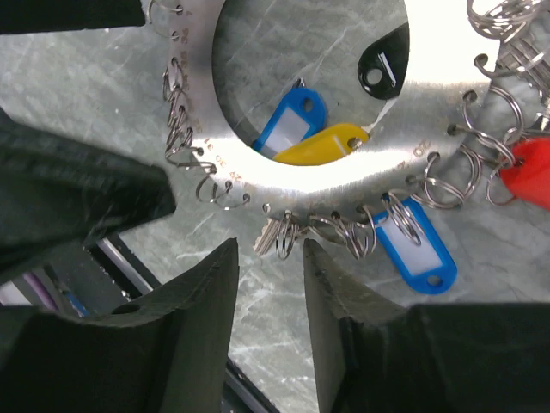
- gripper advance to level with the yellow-headed key located at (327, 146): 3.0 cm
- lateral correction for the yellow-headed key located at (327, 146): right: 2.5 cm
- distance, fingertips to the blue key located at (298, 118): 5.8 cm
- the red key located at (528, 180) distance to camera: 11.7 cm
